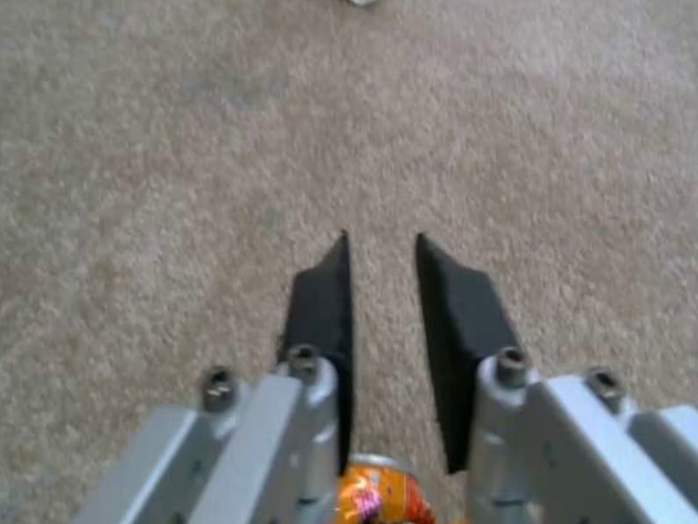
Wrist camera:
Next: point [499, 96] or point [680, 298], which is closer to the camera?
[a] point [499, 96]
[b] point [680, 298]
b
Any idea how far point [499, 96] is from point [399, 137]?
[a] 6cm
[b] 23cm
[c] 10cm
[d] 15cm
c
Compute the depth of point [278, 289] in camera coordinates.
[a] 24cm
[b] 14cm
a
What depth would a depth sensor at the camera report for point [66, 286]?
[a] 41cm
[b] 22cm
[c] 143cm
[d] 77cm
b
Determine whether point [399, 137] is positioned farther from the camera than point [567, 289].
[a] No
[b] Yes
b
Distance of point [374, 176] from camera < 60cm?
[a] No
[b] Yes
b
